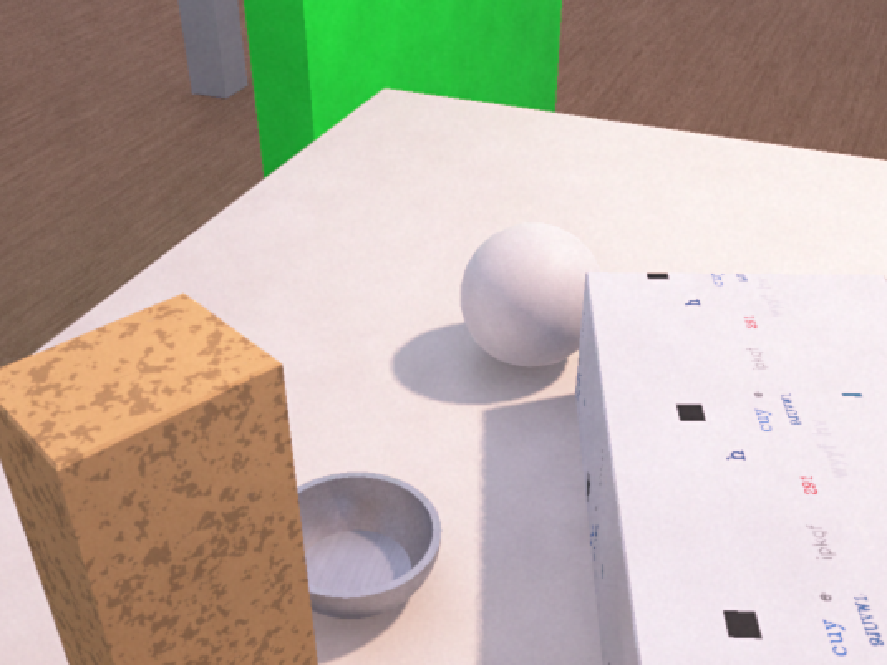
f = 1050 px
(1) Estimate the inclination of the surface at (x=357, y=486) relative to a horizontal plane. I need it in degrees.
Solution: 81
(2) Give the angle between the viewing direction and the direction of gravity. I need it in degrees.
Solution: 57
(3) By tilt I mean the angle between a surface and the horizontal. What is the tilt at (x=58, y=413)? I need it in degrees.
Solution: 0
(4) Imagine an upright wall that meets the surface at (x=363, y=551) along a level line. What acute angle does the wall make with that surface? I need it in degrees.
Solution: 90
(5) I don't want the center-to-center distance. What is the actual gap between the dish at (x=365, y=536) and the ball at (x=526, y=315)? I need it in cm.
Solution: 10.6
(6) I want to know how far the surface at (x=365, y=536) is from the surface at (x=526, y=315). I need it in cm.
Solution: 13.3
